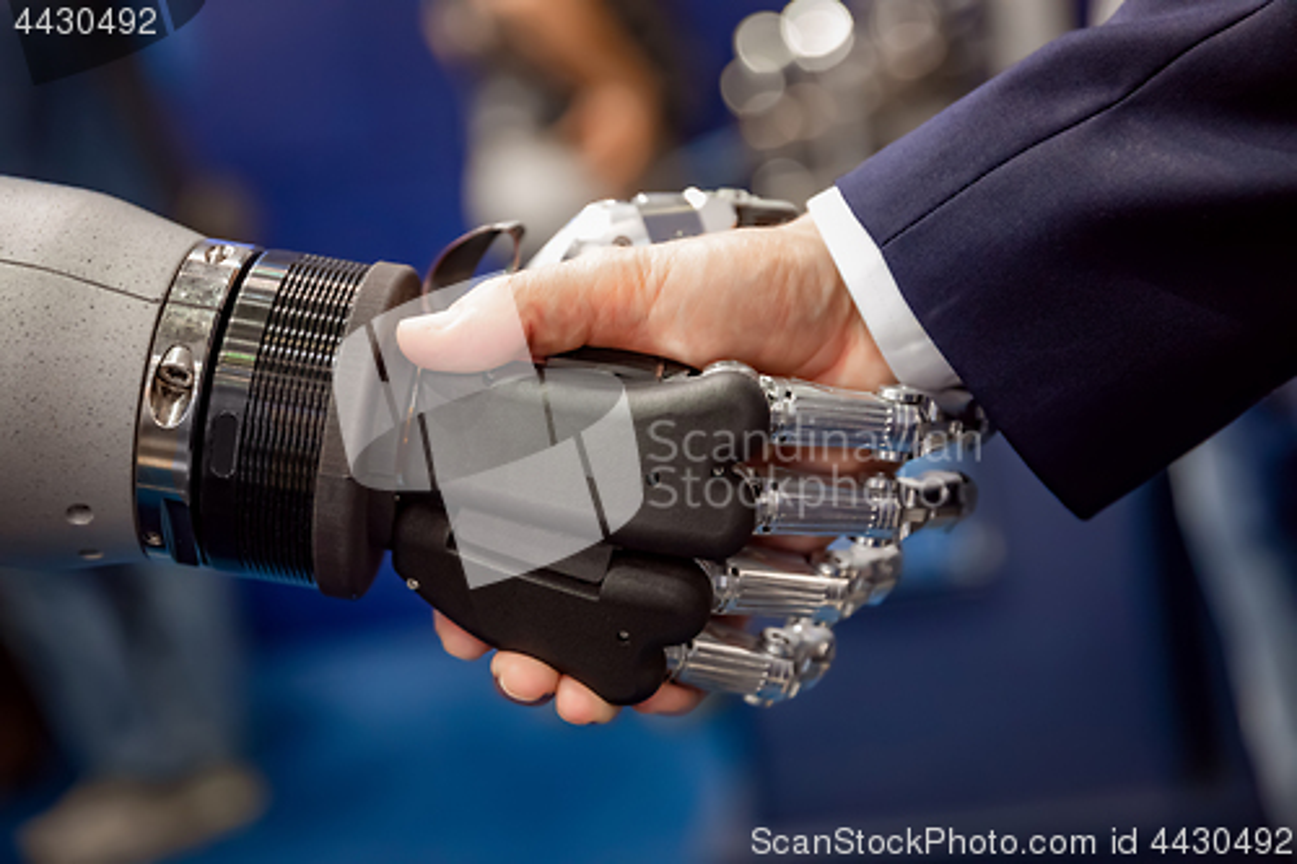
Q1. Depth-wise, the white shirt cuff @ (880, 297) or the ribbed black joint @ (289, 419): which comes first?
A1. The ribbed black joint.

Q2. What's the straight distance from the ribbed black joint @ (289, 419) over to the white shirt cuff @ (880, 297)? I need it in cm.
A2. 15.9 centimetres.

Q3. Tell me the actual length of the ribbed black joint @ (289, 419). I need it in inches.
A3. 3.0 inches.

